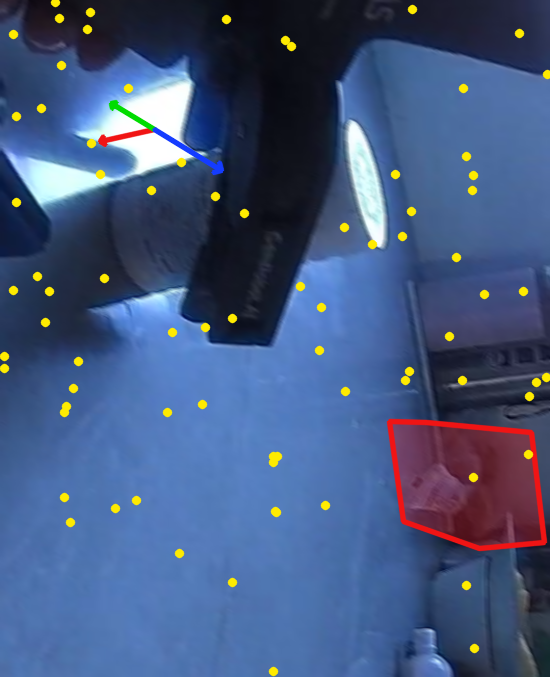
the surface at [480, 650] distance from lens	0.65 m
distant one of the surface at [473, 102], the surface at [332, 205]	The surface at [473, 102]
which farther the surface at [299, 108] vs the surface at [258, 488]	The surface at [258, 488]
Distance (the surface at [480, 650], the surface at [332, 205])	0.54 m
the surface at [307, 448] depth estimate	0.43 m
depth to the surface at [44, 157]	0.24 m
